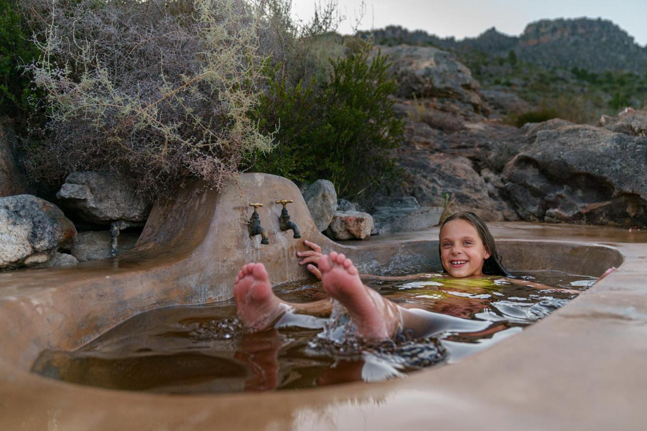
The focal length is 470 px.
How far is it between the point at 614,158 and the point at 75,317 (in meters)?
6.80

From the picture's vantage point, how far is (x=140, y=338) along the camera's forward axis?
2.01 metres

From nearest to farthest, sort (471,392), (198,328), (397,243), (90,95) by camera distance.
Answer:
(471,392) < (198,328) < (90,95) < (397,243)

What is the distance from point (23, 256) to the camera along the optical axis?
9.29ft

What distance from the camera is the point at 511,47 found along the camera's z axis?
35.5 meters

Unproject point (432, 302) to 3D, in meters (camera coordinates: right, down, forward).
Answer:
(0.57, 0.46, 2.43)

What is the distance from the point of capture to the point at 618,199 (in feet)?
21.0

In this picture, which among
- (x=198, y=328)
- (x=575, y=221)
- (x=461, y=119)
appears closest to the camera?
(x=198, y=328)

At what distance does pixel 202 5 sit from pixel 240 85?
593mm

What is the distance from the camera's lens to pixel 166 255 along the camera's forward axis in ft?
9.91

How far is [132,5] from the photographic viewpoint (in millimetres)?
4018

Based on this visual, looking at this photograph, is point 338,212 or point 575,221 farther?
point 575,221

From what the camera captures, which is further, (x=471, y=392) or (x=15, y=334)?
(x=15, y=334)

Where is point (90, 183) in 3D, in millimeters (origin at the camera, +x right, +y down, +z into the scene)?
(-1729, -241, 3493)

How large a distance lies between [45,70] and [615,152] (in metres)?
6.75

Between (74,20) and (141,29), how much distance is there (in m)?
0.52

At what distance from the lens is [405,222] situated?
6007mm

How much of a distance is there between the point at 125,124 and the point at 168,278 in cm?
113

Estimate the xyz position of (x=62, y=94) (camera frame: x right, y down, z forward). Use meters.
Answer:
(-1.64, -0.76, 2.97)

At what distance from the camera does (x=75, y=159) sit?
3.45 meters

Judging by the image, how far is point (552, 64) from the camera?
28927 millimetres

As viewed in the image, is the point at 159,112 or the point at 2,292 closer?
the point at 2,292

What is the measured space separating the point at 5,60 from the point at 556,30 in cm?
4206
